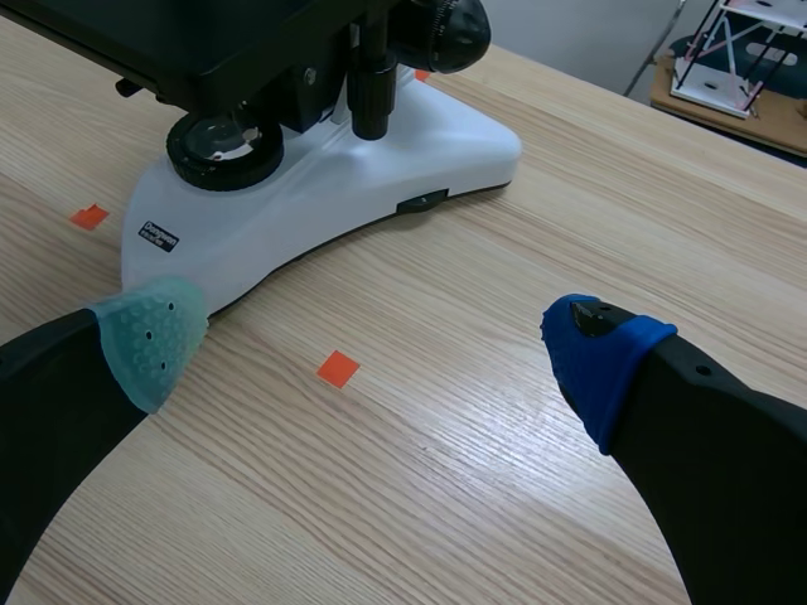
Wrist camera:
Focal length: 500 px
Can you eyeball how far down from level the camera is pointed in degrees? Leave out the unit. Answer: 58
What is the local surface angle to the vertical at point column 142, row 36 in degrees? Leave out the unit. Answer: 86
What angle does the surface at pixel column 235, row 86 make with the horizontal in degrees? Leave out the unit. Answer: 84
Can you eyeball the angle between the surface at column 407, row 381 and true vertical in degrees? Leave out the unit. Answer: 90
